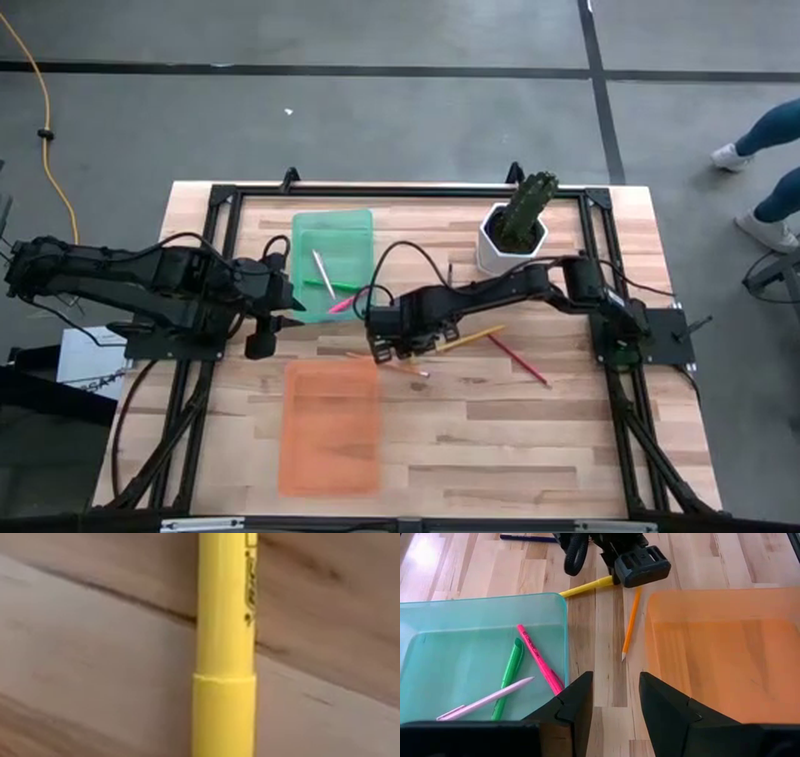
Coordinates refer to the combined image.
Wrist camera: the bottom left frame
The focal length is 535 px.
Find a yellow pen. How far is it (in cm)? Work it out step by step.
Location: (222, 612)
Endpoints: (191, 701), (255, 702)
Apparent size = sqrt((255 - 191)^2 + (702 - 701)^2) = 64 px
Real size: about 1.2 cm
Depth = focal length * real size / apparent size = 535 * 1.2 / 64 = 10.0 cm
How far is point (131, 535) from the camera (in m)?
0.101
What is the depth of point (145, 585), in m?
0.103
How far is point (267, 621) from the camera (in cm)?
10.2
